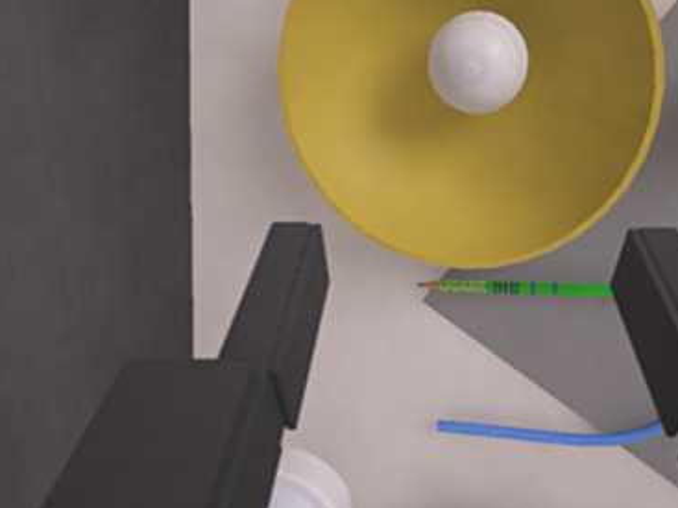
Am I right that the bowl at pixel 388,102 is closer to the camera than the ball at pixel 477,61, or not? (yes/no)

no

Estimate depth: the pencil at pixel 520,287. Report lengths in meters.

approx. 0.258 m

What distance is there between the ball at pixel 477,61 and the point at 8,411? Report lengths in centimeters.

approx. 53.8 cm

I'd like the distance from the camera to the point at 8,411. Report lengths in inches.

approx. 21.1 in

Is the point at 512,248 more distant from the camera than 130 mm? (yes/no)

yes

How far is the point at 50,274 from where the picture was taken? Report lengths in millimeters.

approx. 526 mm

